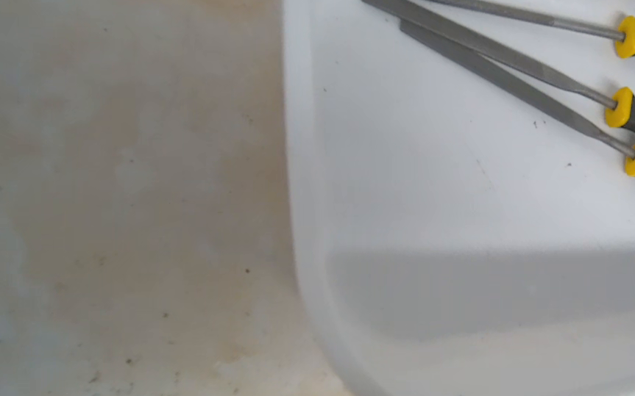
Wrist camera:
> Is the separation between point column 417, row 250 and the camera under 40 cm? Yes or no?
yes
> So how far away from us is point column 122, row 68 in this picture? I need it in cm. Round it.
17 cm
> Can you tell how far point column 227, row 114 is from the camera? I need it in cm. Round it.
17 cm
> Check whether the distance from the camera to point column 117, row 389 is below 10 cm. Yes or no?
no
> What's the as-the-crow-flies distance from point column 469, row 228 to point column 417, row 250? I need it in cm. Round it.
2 cm
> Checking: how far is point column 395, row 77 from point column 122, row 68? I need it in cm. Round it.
8 cm
